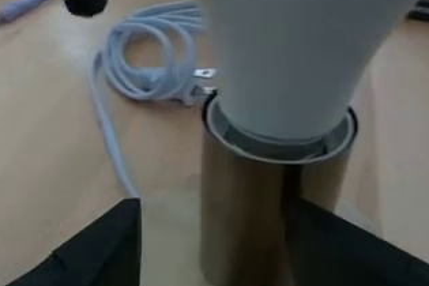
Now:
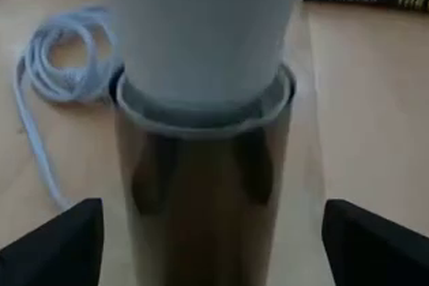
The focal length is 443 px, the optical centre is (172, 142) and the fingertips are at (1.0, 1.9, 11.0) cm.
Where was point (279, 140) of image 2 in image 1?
[339, 169]
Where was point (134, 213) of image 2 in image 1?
[206, 214]
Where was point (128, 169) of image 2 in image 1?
[208, 179]
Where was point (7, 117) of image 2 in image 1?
[83, 109]
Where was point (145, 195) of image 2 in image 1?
[218, 201]
